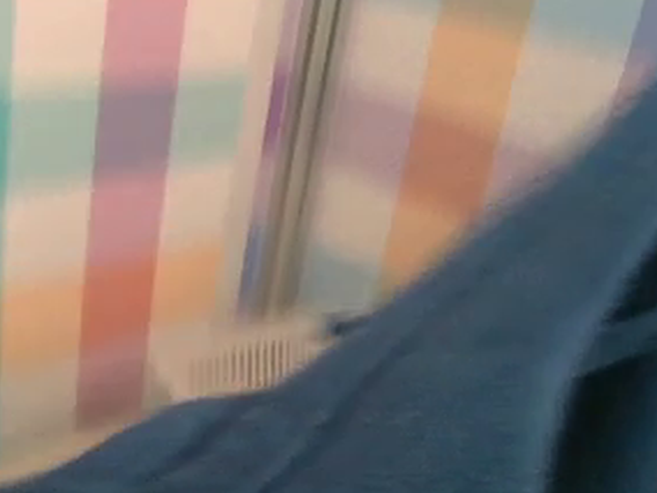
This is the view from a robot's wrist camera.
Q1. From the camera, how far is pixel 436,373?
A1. 8.4 centimetres, roughly.

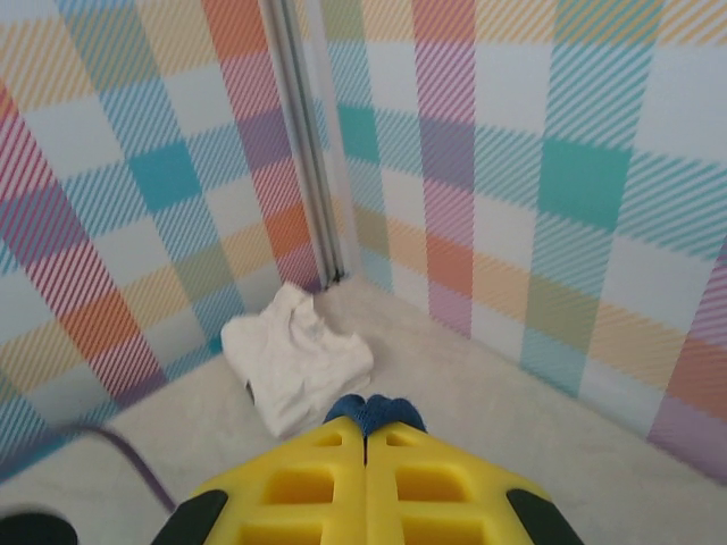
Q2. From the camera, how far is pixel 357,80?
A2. 63.4 centimetres, roughly.

